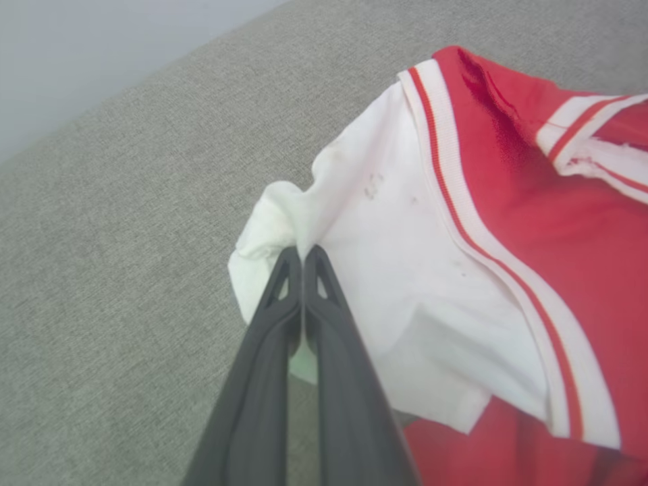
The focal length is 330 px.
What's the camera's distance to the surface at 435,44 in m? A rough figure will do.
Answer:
0.23 m
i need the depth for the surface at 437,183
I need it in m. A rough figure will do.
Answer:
0.14 m
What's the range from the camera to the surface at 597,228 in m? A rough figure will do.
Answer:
0.14 m
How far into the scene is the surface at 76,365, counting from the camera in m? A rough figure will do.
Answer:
0.15 m
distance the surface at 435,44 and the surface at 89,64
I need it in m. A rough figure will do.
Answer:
0.35 m
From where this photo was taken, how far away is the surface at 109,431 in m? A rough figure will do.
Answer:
0.14 m
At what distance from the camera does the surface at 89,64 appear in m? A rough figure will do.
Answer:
0.33 m
